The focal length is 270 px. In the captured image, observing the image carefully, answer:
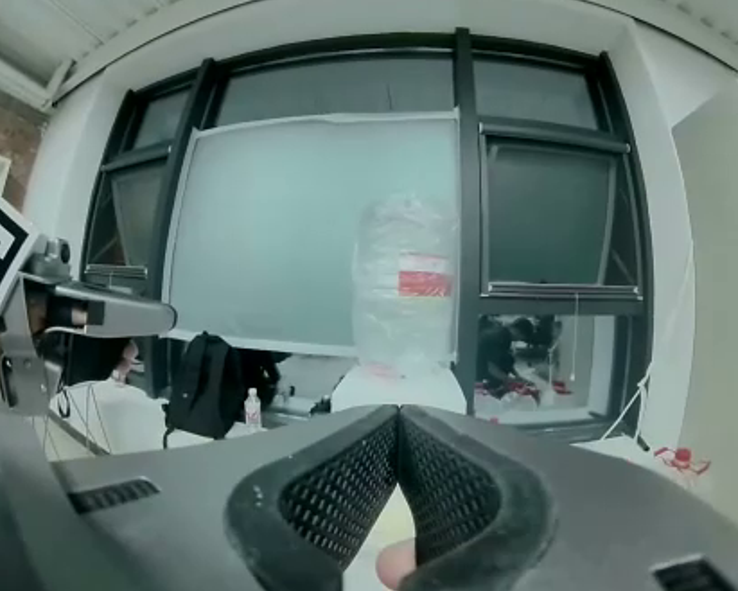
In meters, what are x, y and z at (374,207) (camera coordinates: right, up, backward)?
(0.011, 0.220, -0.656)

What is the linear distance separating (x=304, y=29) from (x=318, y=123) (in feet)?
2.255

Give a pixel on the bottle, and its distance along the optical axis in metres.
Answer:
(406, 281), 0.615 metres

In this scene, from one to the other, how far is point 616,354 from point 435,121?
1604 mm

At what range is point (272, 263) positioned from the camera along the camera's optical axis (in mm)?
1365

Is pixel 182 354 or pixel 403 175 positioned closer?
pixel 403 175

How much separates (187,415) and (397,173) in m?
1.548

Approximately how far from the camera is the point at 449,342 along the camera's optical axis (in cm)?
68.2

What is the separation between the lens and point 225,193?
143.2 centimetres

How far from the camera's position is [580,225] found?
1.133 meters

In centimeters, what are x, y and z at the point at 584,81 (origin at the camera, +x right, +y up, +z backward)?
(136.2, 136.1, -111.5)

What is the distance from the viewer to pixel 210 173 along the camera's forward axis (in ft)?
4.801

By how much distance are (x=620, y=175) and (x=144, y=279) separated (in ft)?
9.199

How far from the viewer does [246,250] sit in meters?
1.394

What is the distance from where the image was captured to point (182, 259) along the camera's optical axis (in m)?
1.483

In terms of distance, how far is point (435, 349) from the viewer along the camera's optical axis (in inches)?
24.88

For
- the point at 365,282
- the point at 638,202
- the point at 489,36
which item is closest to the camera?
the point at 365,282

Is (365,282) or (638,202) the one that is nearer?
(365,282)
